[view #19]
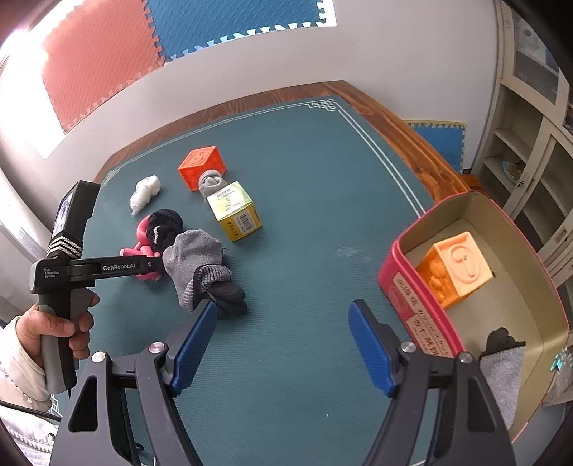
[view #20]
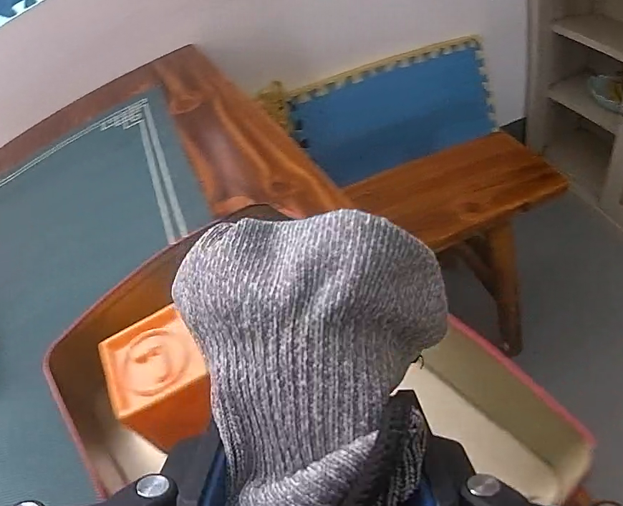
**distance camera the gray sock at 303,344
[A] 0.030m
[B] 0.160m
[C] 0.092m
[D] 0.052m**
C

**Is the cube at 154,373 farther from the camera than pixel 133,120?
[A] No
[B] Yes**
A

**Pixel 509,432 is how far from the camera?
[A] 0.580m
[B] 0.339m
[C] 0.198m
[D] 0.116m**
C

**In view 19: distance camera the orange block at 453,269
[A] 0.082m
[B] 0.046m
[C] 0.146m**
C

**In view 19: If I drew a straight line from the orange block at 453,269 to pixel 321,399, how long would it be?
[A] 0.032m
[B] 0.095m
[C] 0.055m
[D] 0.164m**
D

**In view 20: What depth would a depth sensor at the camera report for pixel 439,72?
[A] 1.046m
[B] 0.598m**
A

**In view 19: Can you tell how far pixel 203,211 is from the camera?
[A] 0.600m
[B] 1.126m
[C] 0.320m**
C

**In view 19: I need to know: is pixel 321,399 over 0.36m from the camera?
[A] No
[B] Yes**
A

